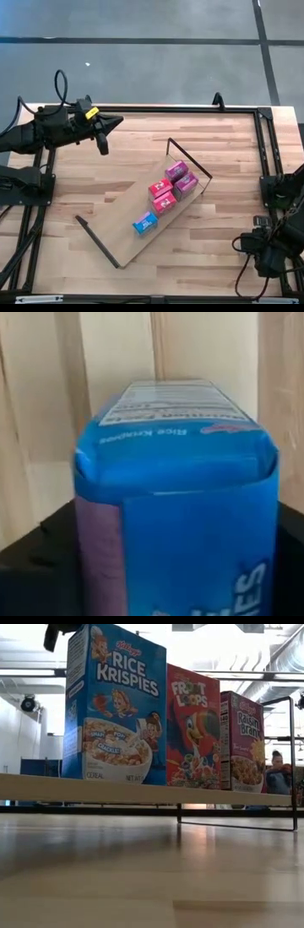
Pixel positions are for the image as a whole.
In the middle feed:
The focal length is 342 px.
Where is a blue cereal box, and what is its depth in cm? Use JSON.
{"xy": [176, 525], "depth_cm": 6.0}
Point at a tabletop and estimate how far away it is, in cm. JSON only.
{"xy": [200, 322], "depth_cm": 17.2}
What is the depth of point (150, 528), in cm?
6.0
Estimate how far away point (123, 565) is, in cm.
6.2
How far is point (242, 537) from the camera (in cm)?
6.1
